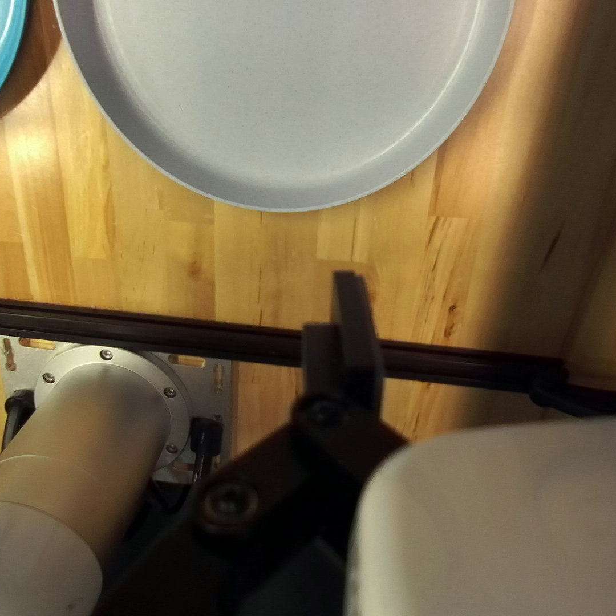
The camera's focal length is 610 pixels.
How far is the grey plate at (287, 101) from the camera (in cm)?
35.4
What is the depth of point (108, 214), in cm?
41.9
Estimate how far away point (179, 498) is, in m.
0.527
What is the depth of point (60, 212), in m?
0.423
